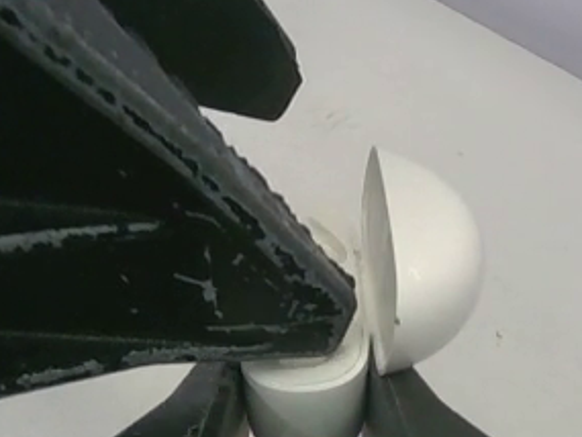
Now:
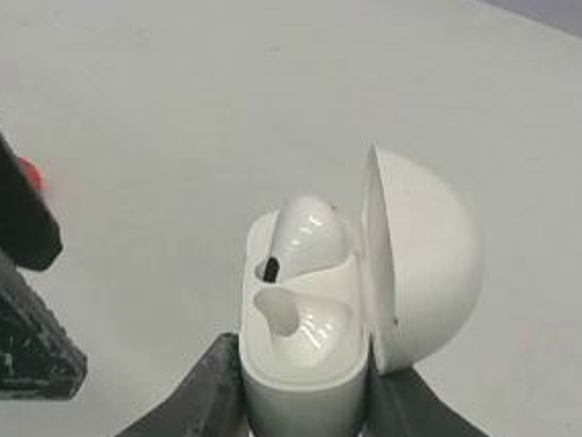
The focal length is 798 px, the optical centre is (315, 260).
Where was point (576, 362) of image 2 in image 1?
out of view
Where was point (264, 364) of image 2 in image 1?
moved
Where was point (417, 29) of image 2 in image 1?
out of view
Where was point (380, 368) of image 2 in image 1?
on the gripper
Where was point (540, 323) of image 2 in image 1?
out of view
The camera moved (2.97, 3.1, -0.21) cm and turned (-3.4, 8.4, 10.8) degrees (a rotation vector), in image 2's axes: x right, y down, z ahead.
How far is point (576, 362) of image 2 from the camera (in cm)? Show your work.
In image 1: out of view, so can't triangulate
Estimated depth ≈ 38.2 cm
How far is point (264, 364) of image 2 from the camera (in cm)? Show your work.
In image 1: it moved, so can't triangulate
Estimated depth ≈ 12.0 cm
